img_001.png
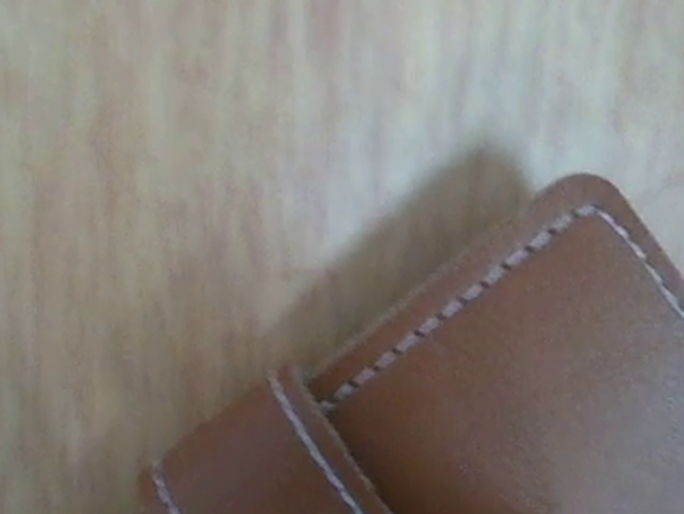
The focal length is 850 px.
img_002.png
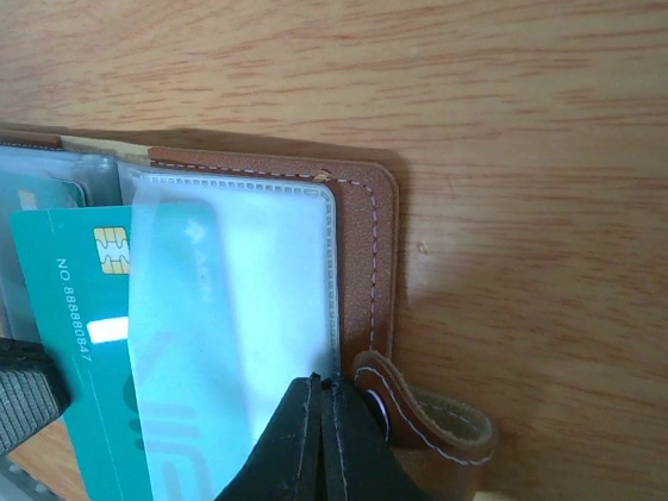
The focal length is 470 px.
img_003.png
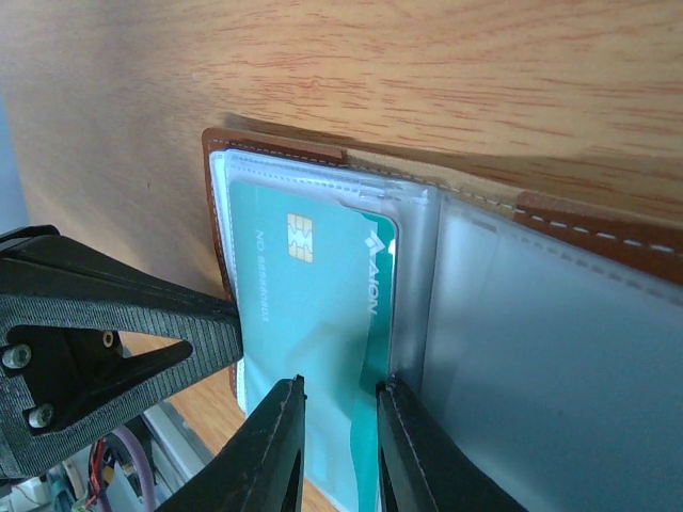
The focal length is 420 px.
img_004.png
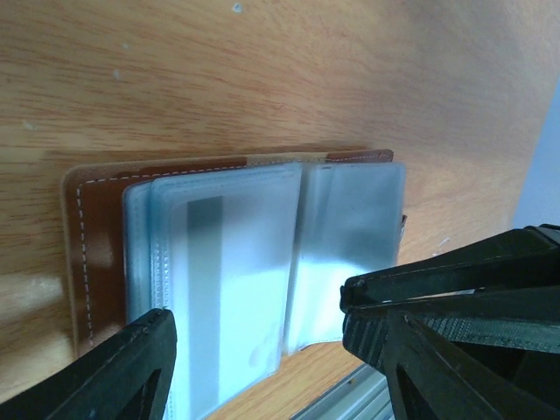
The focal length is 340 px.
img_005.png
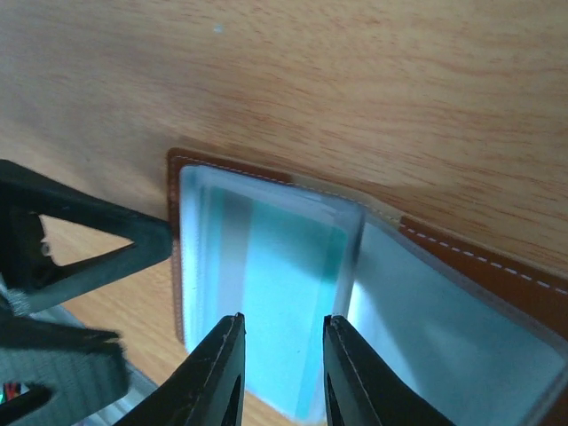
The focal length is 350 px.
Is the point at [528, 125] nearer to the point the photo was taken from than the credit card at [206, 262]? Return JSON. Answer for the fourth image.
{"value": false}
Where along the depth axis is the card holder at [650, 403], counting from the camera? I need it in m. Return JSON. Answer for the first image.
{"value_m": 0.09}
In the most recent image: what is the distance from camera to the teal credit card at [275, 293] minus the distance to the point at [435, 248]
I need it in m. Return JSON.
{"value_m": 0.02}
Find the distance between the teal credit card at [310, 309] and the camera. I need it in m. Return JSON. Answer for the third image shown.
{"value_m": 0.10}
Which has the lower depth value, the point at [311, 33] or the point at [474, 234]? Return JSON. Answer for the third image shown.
{"value": "point at [474, 234]"}
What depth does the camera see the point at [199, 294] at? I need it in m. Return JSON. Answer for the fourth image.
{"value_m": 0.11}
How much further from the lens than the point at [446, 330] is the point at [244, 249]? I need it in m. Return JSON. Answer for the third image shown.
{"value_m": 0.03}
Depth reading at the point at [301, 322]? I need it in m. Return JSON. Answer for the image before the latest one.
{"value_m": 0.16}
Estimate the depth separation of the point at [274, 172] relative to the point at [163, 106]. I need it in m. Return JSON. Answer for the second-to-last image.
{"value_m": 0.03}
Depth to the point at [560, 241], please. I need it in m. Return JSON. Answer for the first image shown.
{"value_m": 0.08}
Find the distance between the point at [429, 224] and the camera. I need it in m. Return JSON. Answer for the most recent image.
{"value_m": 0.10}
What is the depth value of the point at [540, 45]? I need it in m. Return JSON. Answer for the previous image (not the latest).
{"value_m": 0.39}
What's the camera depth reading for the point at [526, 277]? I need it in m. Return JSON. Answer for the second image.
{"value_m": 0.07}
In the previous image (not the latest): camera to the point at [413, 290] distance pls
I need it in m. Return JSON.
{"value_m": 0.13}
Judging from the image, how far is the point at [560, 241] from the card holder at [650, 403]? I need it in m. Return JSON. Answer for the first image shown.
{"value_m": 0.02}
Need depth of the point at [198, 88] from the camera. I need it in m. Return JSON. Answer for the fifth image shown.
{"value_m": 0.13}
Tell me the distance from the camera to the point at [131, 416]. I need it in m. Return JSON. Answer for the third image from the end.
{"value_m": 0.13}
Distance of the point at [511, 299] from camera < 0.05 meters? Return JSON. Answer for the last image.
{"value": false}
